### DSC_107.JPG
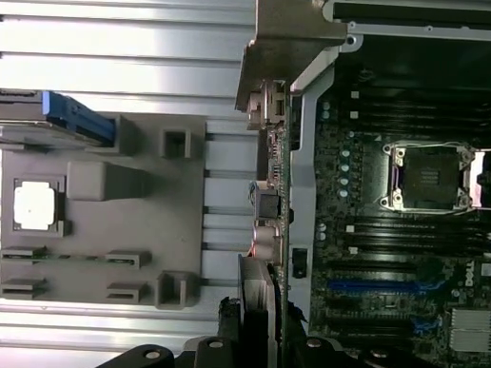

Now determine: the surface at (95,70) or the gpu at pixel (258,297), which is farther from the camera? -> the surface at (95,70)
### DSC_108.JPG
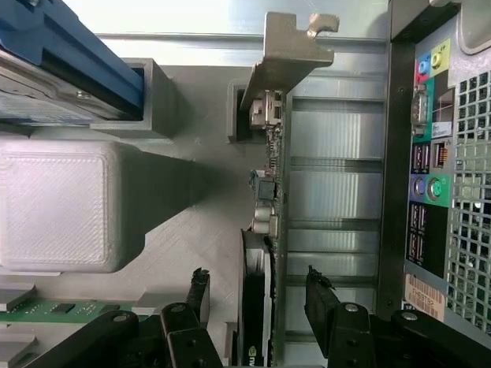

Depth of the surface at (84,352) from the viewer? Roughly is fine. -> around 0.08m
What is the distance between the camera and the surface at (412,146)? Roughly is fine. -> around 0.19m
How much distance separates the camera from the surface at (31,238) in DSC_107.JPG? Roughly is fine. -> around 0.40m
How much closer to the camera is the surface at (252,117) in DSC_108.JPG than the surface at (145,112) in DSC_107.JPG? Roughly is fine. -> 0.26m
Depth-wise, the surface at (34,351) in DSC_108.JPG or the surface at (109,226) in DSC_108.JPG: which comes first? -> the surface at (109,226) in DSC_108.JPG
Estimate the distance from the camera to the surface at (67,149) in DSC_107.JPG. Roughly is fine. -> around 0.40m
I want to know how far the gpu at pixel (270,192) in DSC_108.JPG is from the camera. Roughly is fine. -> around 0.13m
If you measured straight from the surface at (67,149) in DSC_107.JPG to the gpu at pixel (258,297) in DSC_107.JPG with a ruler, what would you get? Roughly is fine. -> around 0.33m
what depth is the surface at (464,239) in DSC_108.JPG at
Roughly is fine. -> around 0.14m
